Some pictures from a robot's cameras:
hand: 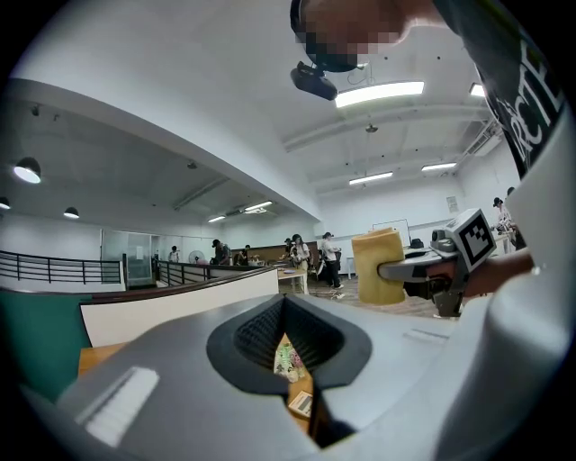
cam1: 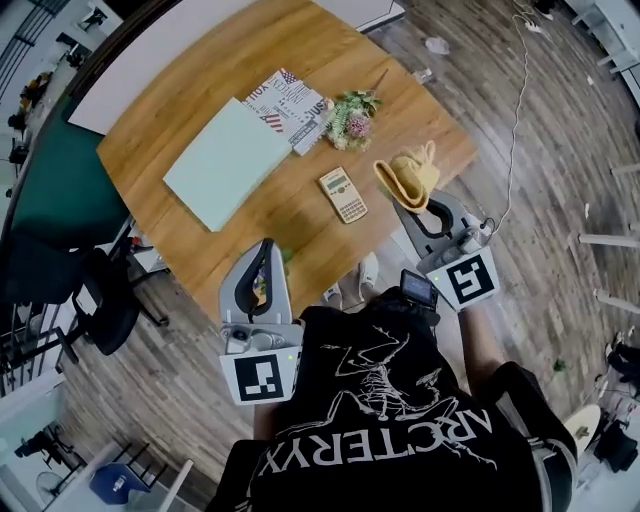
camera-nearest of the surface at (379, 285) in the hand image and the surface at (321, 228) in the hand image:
The surface at (379, 285) in the hand image
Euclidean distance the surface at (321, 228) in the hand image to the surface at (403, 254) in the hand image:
4.61 m
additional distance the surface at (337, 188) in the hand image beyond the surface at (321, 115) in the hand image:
2.48 m
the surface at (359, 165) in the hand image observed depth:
3.60 m
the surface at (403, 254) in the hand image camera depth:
0.19 m
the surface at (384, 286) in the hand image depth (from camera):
0.20 m
